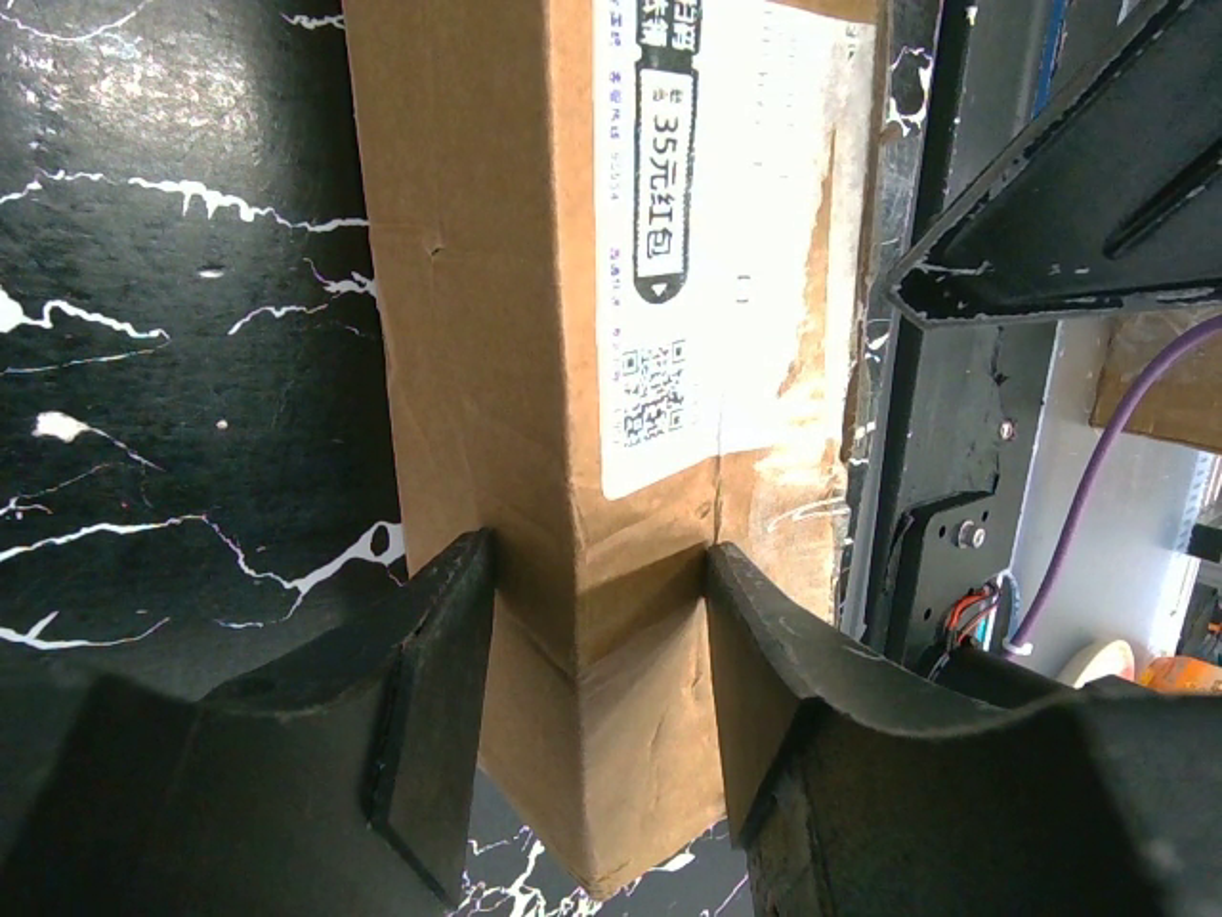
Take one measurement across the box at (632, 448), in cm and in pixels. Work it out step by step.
Real size ≈ 9.4 cm
Endpoints: (396, 448), (839, 448)
Size in the image = 839 - 396 = 443 px
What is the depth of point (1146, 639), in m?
0.61
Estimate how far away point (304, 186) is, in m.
0.14
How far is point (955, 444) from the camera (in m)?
0.33
